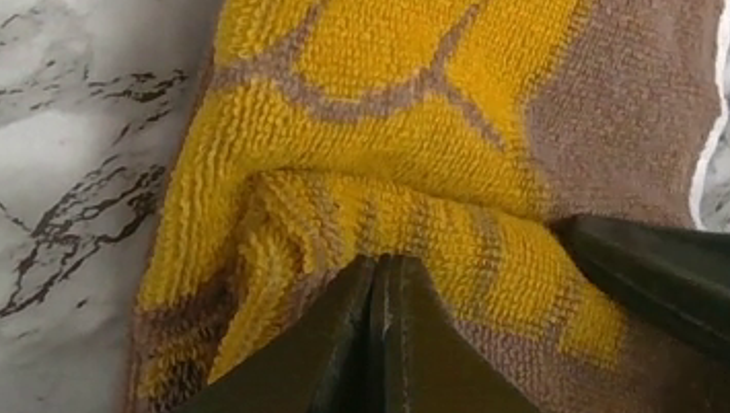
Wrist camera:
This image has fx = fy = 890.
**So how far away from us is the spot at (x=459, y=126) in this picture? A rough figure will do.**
About 15 cm.

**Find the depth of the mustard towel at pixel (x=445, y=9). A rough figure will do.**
About 14 cm.

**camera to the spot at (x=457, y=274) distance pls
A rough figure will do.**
About 15 cm.

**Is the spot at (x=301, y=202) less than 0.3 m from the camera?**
Yes.

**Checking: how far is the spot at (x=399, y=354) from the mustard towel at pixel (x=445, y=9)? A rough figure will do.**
About 7 cm.

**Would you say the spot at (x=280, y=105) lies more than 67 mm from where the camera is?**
Yes.

